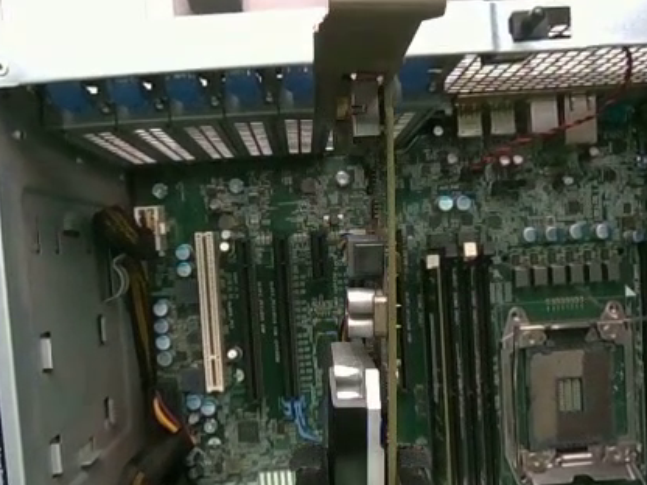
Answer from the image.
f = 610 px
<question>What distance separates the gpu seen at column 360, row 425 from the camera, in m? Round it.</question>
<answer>0.13 meters</answer>
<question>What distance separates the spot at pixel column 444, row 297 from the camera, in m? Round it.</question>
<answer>0.34 meters</answer>
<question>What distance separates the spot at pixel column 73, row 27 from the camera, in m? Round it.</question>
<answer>0.19 meters</answer>
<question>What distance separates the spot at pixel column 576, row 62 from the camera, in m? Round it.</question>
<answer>0.27 meters</answer>
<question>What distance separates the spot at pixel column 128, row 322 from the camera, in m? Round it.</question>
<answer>0.32 meters</answer>
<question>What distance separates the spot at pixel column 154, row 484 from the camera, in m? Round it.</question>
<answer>0.27 meters</answer>
